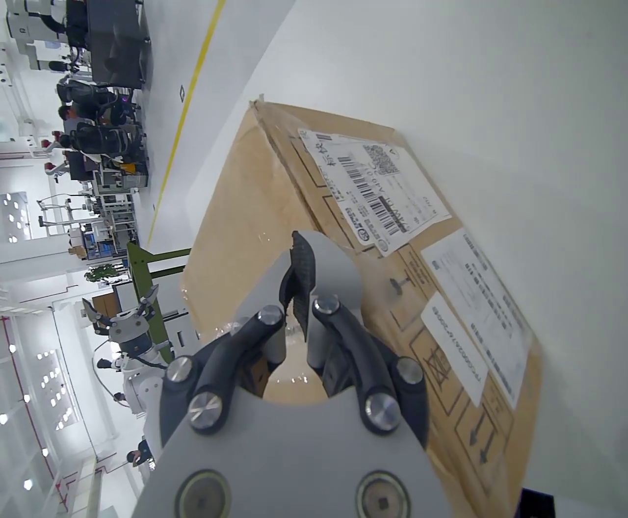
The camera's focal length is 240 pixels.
far object the spot at pixel (68,440) vs the spot at pixel (484,31): spot at pixel (68,440)
far object the white barcode label at (373,195) vs the spot at pixel (456,365): white barcode label at (373,195)
far object the spot at pixel (467,110) vs the spot at pixel (94,233): spot at pixel (94,233)
far object the spot at pixel (140,43) vs the spot at pixel (366,65): spot at pixel (140,43)
point-to-point distance the spot at pixel (467,110)–the white barcode label at (373,195) (millimetres): 122
